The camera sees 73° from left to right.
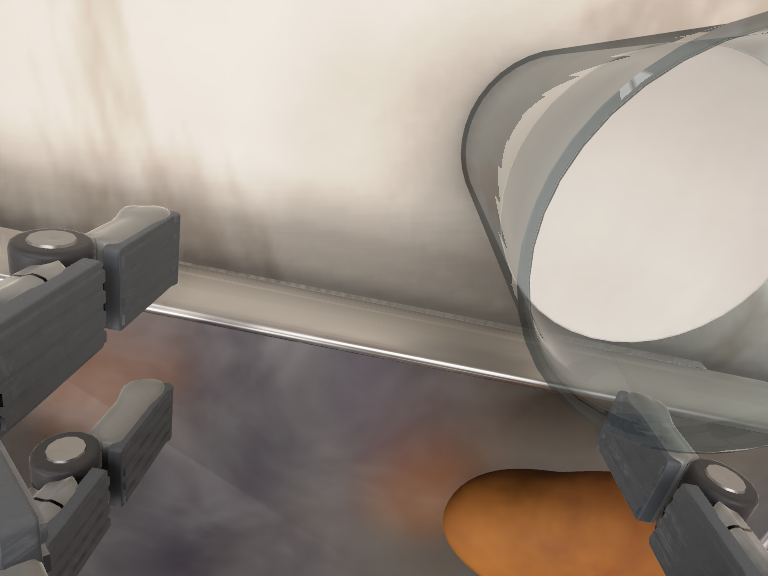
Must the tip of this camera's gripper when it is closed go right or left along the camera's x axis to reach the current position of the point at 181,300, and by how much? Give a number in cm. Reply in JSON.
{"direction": "left", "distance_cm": 7.2}

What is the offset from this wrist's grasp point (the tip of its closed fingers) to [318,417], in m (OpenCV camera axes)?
(-0.032, 0.031, 0.075)

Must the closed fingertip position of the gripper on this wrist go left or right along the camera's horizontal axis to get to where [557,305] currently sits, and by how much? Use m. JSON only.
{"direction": "right", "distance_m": 0.038}

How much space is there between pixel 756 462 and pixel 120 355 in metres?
0.279

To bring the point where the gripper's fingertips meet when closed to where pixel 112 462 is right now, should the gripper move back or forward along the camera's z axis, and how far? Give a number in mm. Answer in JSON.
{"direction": "back", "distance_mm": 22}

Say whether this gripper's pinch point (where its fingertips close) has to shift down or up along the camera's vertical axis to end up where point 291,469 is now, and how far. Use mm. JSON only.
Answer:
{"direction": "down", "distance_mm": 59}

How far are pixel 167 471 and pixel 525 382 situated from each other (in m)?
0.176

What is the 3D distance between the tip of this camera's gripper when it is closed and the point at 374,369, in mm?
63

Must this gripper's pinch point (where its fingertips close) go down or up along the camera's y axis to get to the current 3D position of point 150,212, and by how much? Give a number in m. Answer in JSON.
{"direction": "up", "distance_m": 0.044}

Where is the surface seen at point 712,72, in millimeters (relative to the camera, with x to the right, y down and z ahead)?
(64, -42, 101)

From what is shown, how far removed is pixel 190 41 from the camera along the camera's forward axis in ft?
0.617

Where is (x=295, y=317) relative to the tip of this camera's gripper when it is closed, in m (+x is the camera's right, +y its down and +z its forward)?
(-0.034, -0.016, 0.028)

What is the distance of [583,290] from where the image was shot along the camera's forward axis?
0.395ft

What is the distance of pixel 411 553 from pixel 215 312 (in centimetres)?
17.4

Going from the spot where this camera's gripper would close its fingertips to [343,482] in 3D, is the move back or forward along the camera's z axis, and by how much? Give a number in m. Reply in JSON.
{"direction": "forward", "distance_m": 0.093}

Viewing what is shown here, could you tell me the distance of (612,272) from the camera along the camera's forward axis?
11.8 centimetres

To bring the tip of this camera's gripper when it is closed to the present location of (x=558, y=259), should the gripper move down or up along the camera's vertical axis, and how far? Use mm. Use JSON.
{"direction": "up", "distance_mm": 32}

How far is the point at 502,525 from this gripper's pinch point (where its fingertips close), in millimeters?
72

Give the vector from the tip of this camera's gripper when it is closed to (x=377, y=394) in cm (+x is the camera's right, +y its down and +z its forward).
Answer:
(-0.6, 2.0, 6.8)

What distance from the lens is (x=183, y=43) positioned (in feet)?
0.618
